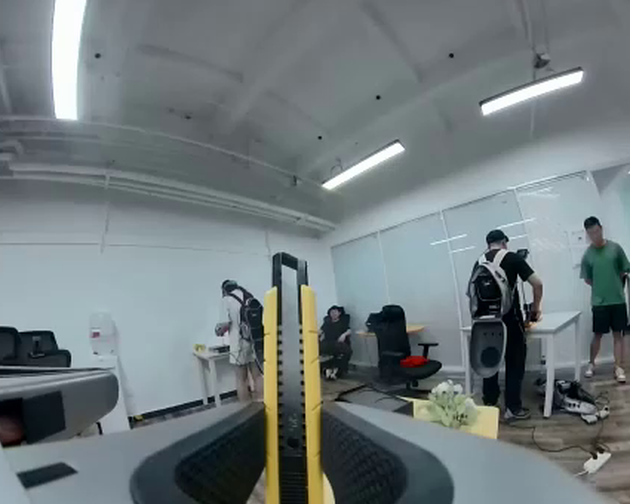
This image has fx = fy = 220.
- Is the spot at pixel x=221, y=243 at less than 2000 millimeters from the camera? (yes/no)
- no
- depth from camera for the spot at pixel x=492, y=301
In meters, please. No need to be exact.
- Around 1.54 meters.
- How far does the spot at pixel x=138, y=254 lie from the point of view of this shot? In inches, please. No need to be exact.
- About 88 inches.
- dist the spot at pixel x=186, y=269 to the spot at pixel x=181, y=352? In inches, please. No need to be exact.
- Approximately 42 inches.
